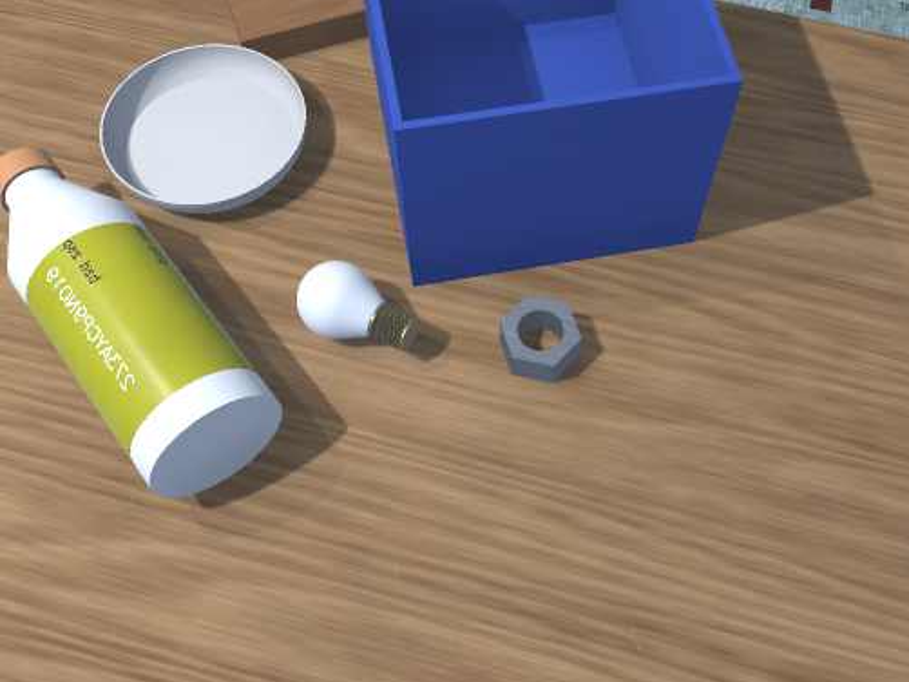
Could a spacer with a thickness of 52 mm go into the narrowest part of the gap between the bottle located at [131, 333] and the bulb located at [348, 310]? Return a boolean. False
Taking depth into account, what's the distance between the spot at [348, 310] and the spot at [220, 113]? 151 mm.
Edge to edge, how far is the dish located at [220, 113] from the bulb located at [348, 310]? 55 mm.
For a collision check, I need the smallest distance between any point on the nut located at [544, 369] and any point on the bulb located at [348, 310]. 36 mm.
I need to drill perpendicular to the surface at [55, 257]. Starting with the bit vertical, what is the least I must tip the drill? 19°.
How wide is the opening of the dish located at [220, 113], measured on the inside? 97 mm.
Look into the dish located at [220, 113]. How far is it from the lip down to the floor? 16 mm.
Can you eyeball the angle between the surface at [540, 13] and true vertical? 1°.
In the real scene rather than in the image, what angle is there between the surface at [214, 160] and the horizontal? 0°.
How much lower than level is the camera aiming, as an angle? 62°.
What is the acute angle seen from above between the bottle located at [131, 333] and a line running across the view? 53°.
